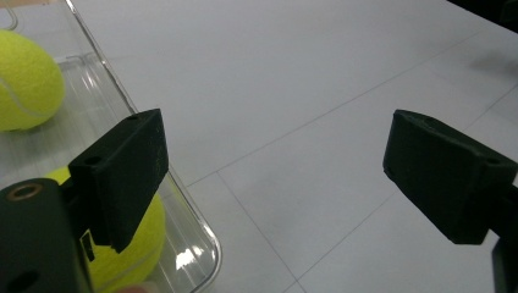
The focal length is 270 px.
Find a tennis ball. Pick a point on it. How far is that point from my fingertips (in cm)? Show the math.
Where the fingertips would meet: at (270, 135), depth ≈ 10.8 cm
Tennis ball: at (31, 77), depth ≈ 16.7 cm
Ahead = object depth − fingertip depth = 16.7 − 10.8 = 5.9 cm
Right of the fingertips ≈ -14.9 cm
Down from the fingertips ≈ -3.9 cm
Straight-line distance = √(ahead² + right² + down²) = √(5.9² + (-14.9)² + (-3.9)²) = 16.5 cm
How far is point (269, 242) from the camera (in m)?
0.17
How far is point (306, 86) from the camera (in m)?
0.28
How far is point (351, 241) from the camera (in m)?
0.18
